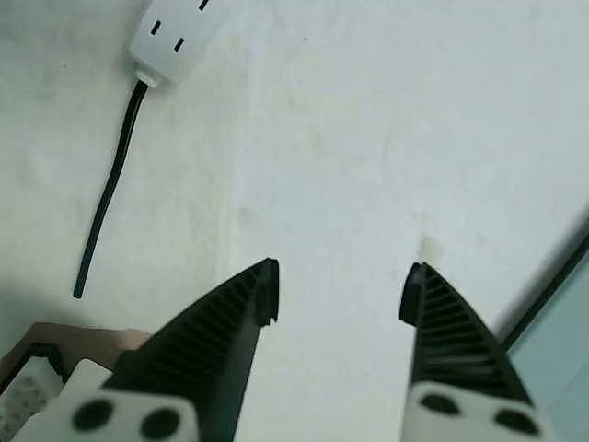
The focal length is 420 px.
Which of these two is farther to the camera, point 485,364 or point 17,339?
point 17,339

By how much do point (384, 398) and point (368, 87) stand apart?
21.0 cm

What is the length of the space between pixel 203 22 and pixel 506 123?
0.18m

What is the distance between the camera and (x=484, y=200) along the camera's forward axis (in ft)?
0.84

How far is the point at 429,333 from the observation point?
0.10m

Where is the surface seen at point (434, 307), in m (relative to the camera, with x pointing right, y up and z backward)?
(0.037, -0.023, -0.105)

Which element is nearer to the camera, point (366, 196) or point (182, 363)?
point (182, 363)

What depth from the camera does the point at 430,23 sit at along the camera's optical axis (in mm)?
224

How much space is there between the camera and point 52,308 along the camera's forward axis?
0.25 meters

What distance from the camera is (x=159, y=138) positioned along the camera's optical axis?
0.748 ft

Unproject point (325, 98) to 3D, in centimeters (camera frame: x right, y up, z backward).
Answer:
(2.0, 6.4, -23.0)

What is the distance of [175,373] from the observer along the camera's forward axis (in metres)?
0.09

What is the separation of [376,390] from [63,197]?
23.5 centimetres

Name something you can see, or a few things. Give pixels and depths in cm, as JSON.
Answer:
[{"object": "tabletop", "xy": [368, 139], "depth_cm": 23.9}]

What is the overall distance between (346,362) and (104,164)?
0.20 m

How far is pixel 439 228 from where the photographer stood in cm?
25.9

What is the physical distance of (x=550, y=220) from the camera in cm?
26.4

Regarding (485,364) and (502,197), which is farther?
(502,197)
